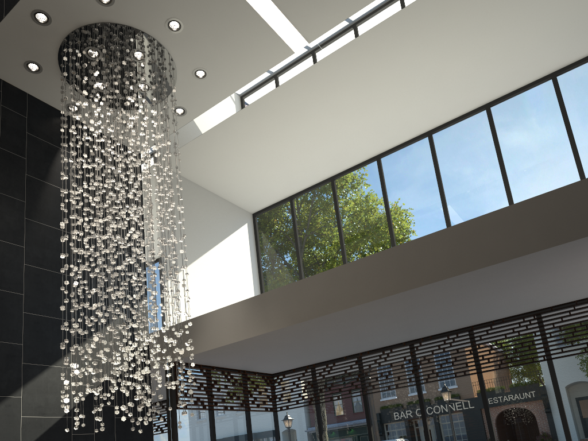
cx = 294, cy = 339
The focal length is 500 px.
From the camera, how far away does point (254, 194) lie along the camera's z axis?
8794mm

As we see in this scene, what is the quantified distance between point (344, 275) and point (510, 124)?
12.2ft

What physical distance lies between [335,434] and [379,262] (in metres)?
3.51

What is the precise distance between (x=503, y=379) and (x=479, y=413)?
1.82ft

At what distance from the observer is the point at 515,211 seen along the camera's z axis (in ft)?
14.6

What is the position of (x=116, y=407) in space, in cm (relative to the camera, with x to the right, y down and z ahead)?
(-163, 63, 456)

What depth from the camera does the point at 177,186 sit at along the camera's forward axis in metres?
5.33

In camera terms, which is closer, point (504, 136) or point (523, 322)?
point (523, 322)

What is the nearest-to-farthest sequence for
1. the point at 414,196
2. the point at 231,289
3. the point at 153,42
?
the point at 153,42 → the point at 414,196 → the point at 231,289

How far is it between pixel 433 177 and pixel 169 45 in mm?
4079

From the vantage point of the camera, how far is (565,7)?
18.6 ft

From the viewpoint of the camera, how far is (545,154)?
6.60 metres

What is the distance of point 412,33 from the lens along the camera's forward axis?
227 inches

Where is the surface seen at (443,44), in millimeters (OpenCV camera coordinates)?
(1808, -3564, 5983)

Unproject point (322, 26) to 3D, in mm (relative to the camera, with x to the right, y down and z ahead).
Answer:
(318, -3501, 5533)

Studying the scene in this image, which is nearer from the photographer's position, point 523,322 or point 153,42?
point 153,42

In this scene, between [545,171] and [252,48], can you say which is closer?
[252,48]

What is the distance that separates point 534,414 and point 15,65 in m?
7.40

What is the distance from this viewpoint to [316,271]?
8443 mm

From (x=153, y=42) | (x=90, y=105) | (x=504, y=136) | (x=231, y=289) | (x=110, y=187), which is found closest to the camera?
(x=110, y=187)

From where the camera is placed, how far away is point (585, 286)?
18.1ft

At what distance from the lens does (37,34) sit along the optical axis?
17.2ft

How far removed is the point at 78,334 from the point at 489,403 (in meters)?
5.25
